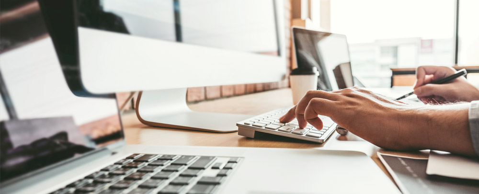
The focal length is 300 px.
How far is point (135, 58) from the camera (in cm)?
36.7
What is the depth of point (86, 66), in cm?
31.6
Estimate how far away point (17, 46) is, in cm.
27.6
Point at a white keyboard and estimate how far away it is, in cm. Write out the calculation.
Pixel: (285, 128)
Opposite edges: (236, 123), (334, 130)
Size in the image = sqrt((334 - 236)**2 + (130 - 123)**2) = 98 px
Physical size ~ 13.5 cm
Distance from the camera = focal length * physical size / size in the image = 300 * 13.5 / 98 = 41.3 cm
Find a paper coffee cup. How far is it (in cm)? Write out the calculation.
Pixel: (302, 82)
Opposite edges: (292, 103), (313, 66)
Size in the image = sqrt((313 - 292)**2 + (103 - 66)**2) = 43 px
Physical size ~ 9.7 cm
Distance from the camera = focal length * physical size / size in the image = 300 * 9.7 / 43 = 67.7 cm
